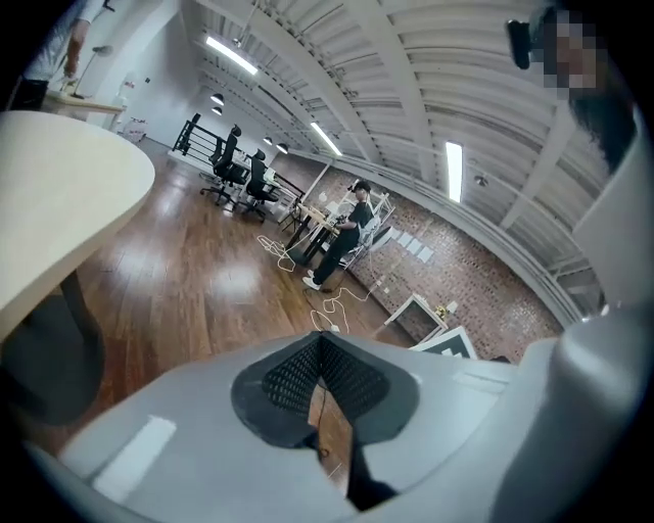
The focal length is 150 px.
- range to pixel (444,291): 2.25 m
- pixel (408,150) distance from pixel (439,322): 3.04 m
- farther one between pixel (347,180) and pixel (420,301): Pixel (347,180)
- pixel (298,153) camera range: 4.66 m
